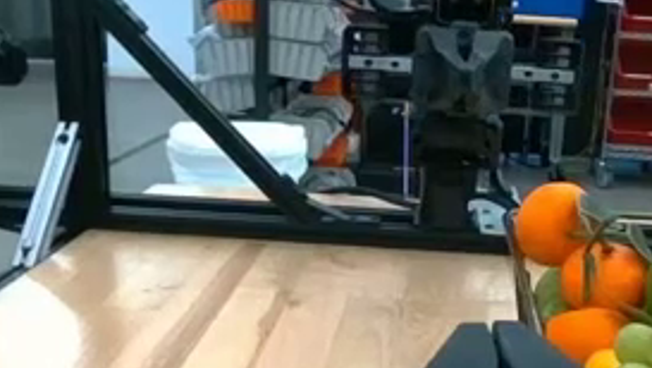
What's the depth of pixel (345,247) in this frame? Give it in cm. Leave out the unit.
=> 76.3
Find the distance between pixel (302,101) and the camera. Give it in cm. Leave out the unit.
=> 310.1
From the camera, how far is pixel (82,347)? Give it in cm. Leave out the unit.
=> 54.8
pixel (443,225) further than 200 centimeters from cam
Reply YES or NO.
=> NO
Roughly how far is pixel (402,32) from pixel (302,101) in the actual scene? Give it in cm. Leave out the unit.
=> 251.0
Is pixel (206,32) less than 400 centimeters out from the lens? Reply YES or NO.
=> YES
